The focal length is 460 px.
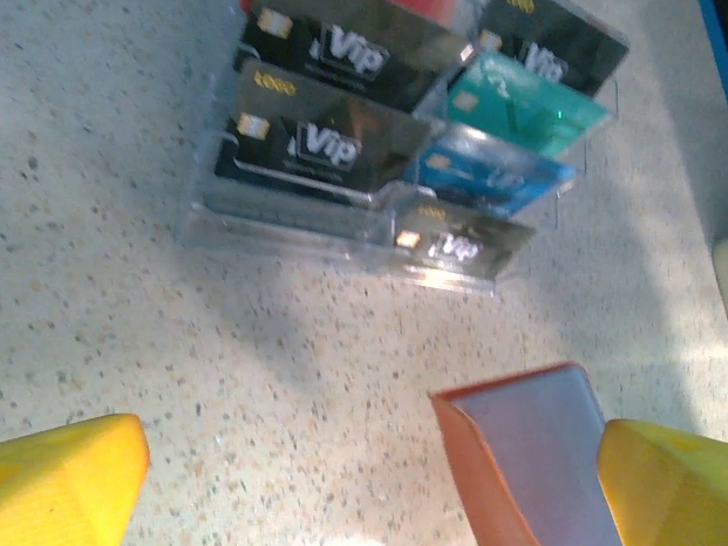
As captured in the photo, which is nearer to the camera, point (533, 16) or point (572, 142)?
point (533, 16)

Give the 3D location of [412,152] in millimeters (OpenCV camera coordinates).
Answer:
(23, -56, 215)

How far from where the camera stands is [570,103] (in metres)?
0.226

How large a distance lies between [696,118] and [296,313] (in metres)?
0.540

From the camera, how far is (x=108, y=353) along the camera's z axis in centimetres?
18.8

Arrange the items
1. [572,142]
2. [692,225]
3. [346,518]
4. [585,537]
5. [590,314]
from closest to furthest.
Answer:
[585,537]
[346,518]
[572,142]
[590,314]
[692,225]

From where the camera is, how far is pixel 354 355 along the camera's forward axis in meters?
0.242

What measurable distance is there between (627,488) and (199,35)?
0.264 meters

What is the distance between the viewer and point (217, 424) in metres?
0.202

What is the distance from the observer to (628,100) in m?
0.448

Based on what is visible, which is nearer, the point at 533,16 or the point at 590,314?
the point at 533,16

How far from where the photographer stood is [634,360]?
361mm

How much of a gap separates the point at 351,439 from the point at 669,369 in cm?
30.6

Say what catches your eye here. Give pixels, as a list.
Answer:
- clear tray (284, 234)

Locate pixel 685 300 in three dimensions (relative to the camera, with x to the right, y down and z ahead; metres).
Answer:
(0.297, 0.025, 0.418)

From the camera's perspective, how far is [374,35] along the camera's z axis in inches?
7.36

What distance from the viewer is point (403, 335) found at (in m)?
0.260

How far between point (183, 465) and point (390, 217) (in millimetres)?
149
